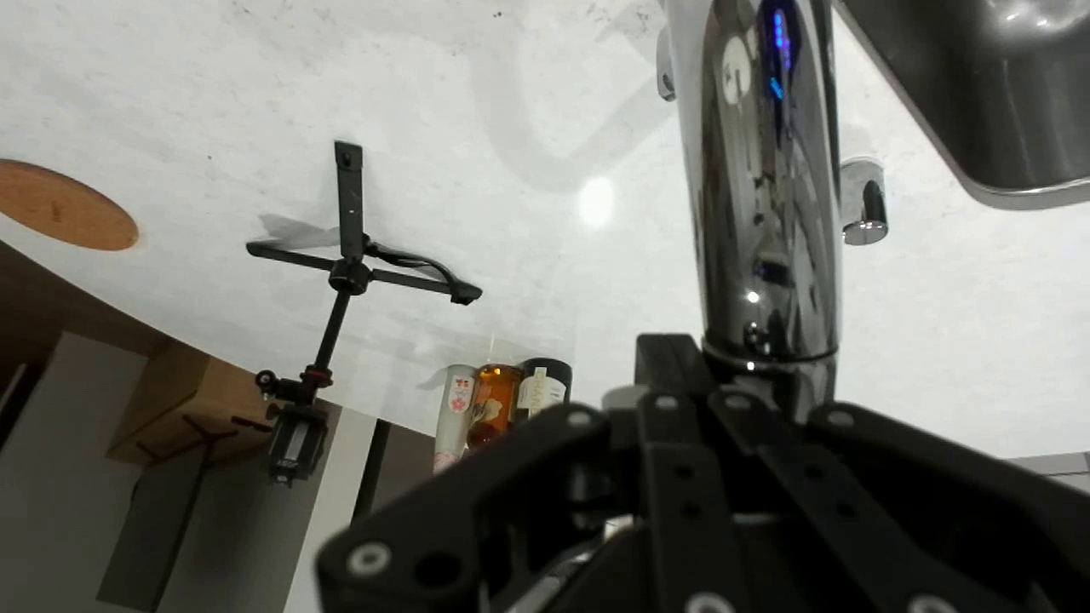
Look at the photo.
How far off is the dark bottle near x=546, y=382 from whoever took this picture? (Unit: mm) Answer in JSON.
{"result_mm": 1006}
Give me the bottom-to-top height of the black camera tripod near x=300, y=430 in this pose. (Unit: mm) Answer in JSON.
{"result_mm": 292}
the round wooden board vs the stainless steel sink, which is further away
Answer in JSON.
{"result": "round wooden board"}
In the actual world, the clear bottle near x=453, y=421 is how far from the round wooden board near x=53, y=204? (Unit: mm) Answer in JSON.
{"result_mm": 620}
